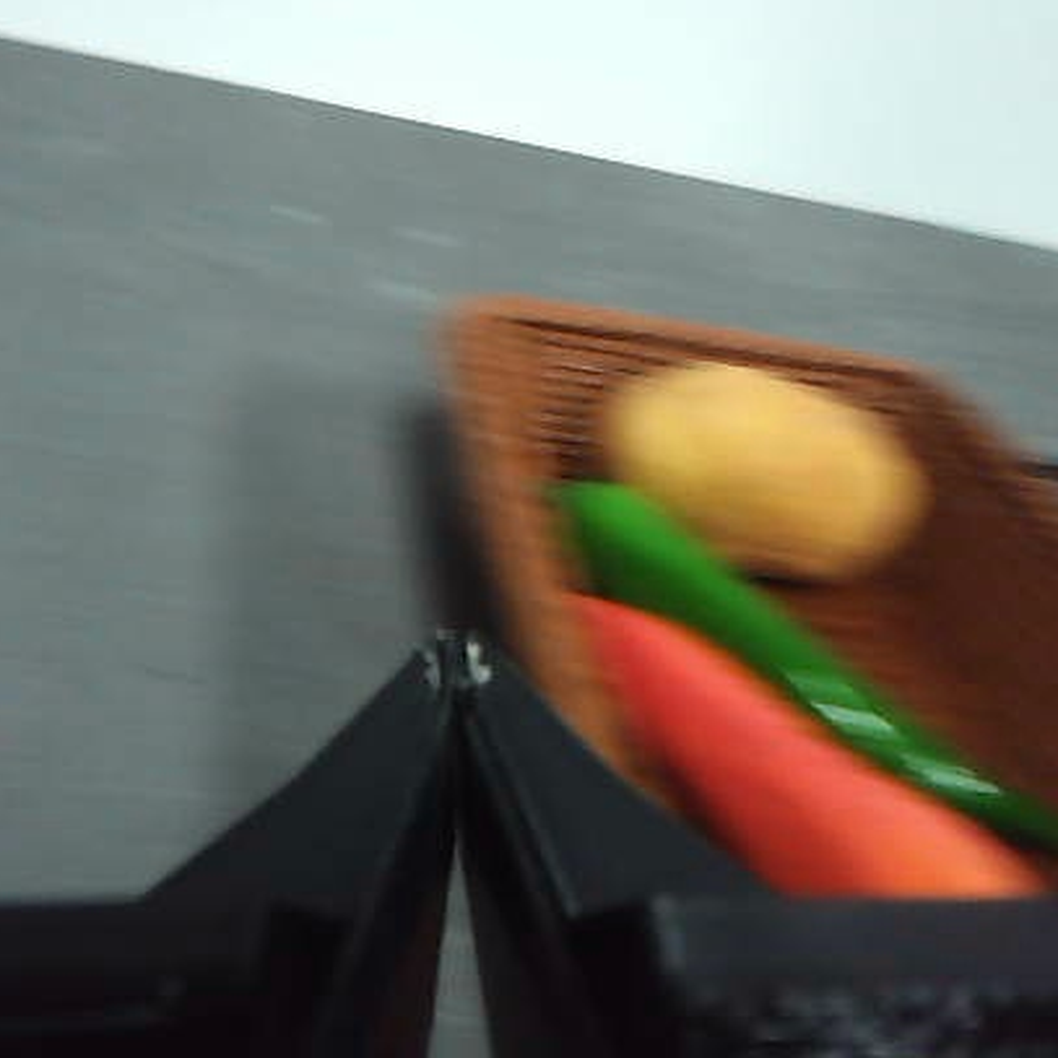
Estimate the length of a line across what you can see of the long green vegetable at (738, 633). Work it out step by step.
Physical size ≈ 14.5 cm
Edge pixels: (556, 493), (1000, 836)
Size in pixels = √((1000 - 556)² + (836 - 493)²) = 561 px
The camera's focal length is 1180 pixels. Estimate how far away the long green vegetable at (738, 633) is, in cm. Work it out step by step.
Distance from the camera = focal length × physical size / size in pixels = 1180 × 14.5 / 561 = 30.5 cm
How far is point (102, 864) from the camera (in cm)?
24.4
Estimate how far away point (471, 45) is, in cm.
72.5
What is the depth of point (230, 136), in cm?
63.6
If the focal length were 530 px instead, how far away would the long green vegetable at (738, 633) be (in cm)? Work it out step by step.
Distance from the camera = focal length × physical size / size in pixels = 530 × 14.5 / 561 = 13.7 cm
